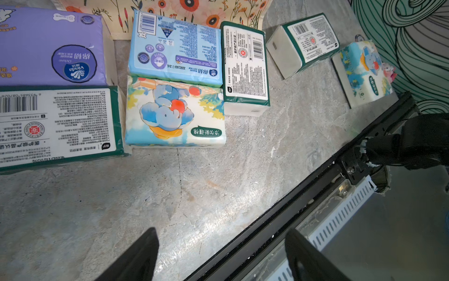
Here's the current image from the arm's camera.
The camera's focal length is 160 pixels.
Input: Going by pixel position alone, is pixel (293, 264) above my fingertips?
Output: no
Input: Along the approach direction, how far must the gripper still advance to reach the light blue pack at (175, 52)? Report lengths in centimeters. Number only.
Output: 20.8
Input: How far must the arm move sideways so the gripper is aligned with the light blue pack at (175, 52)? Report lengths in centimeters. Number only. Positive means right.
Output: -6.9
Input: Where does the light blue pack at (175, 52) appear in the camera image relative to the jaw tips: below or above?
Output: above
